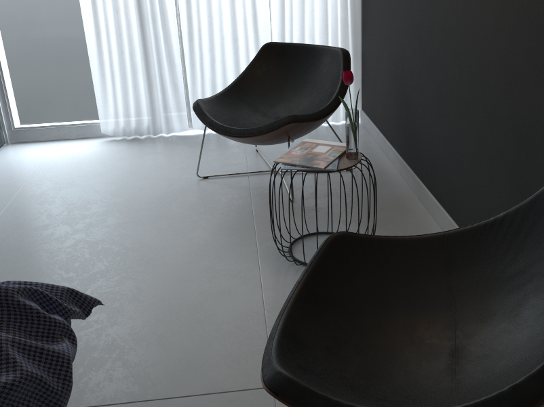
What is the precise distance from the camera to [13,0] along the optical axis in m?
3.93

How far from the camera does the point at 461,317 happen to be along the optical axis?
158 centimetres

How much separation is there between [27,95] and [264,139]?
207 cm

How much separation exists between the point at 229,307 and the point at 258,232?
608 mm

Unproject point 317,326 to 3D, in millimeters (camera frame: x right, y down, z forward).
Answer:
(121, 321, 1585)

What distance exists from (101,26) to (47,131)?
0.86 m

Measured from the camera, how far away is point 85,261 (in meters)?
2.65

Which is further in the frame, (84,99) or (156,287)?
(84,99)

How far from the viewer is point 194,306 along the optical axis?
229 cm

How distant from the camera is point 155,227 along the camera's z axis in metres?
2.92

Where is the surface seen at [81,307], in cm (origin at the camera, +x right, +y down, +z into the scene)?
(-48, 26, 155)

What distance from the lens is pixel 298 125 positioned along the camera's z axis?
2.95 meters

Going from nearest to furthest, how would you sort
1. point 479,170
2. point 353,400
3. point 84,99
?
point 353,400, point 479,170, point 84,99

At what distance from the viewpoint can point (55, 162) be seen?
384 centimetres

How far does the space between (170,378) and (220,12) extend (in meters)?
2.69

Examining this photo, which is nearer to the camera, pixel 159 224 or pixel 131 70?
pixel 159 224

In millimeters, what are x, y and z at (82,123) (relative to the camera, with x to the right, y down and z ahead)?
(-1333, -565, 4248)

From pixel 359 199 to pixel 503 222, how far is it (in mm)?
1488

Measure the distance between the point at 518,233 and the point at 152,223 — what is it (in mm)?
1854

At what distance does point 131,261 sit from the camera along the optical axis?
103 inches

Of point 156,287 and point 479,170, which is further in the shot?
point 156,287

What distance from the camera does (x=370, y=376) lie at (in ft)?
4.78

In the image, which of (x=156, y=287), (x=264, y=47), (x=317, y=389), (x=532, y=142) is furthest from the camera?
(x=264, y=47)
